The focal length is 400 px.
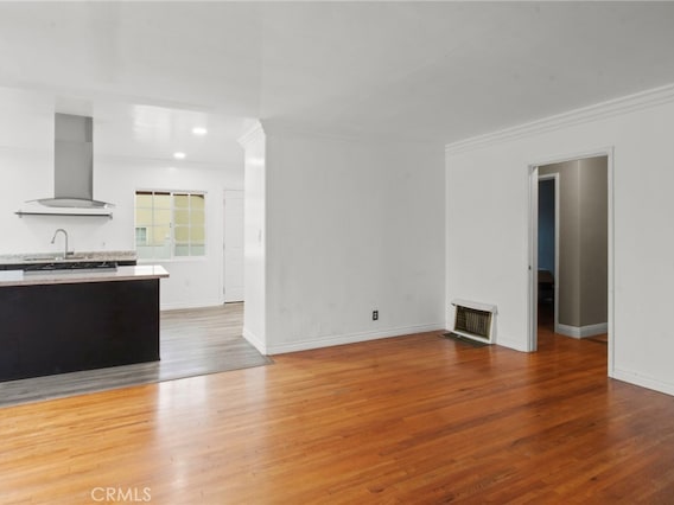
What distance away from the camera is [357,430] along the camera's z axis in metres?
2.68

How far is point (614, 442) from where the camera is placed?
101 inches

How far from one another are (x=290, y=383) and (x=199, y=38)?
2717 mm

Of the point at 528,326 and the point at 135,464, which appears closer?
the point at 135,464

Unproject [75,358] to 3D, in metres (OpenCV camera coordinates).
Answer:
(-2.47, 1.00, 3.71)

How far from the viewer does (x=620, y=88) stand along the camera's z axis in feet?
11.0

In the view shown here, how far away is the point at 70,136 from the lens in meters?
4.10

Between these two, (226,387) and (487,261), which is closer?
(226,387)

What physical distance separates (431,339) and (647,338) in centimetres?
210

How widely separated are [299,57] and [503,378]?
124 inches

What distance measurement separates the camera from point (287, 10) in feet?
7.13

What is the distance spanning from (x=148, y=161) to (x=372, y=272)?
432cm

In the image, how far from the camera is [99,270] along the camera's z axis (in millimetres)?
4120

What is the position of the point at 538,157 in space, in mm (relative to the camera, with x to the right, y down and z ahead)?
(2117, -1008, 4344)

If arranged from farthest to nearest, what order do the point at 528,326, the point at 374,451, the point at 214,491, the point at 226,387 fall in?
1. the point at 528,326
2. the point at 226,387
3. the point at 374,451
4. the point at 214,491

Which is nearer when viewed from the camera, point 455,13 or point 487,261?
point 455,13

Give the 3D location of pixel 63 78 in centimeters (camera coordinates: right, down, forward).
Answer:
(-210, -133, 301)

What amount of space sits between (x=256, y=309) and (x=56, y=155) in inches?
106

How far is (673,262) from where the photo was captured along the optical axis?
11.0 ft

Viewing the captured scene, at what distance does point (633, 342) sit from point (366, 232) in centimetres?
277

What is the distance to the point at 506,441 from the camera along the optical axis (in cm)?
257

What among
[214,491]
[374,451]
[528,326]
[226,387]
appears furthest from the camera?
[528,326]

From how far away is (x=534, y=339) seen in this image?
4558 millimetres
